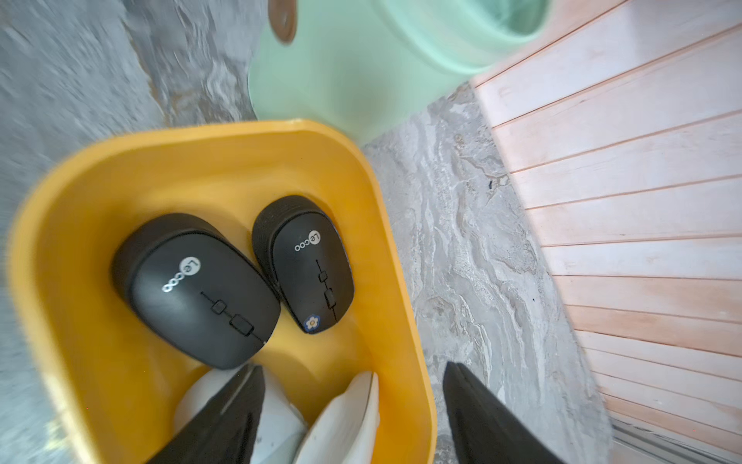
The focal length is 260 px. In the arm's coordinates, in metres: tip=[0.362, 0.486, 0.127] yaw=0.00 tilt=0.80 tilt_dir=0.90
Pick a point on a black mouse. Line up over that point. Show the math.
Black mouse: at (297, 244)
Where the gripper would land: (272, 318)
Offset right in the picture ≈ 0.002 m
Offset up in the picture ≈ 0.050 m
Picture right, in the arm's axes = (cos(yaw), sin(yaw)) = (cos(0.00), sin(0.00)) = (1.000, 0.000)
Picture up, in the arm's axes = (-sin(yaw), cos(yaw)) = (0.000, 1.000)
Move = offset right × picture right + offset up × picture up = 0.002 × (1.000, 0.000) + 0.050 × (0.000, 1.000) = (0.002, 0.050) m
New position = tip + move = (0.362, 0.486) + (0.002, 0.050) = (0.364, 0.536) m
Distance to move = √(0.002² + 0.050²) = 0.050 m
Lined up to begin with (within 0.02 m)? 0.050 ≥ 0.02, so no
